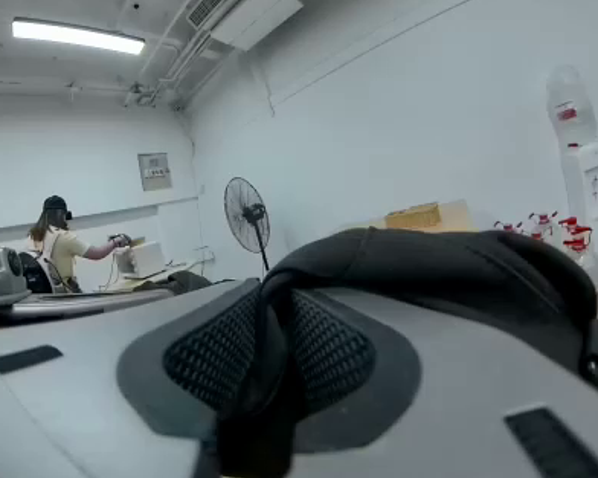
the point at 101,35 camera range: 105.0 cm
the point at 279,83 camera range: 214.4 cm
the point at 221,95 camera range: 267.9 cm
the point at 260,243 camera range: 243.7 cm
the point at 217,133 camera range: 294.5 cm
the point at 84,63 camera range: 155.8 cm
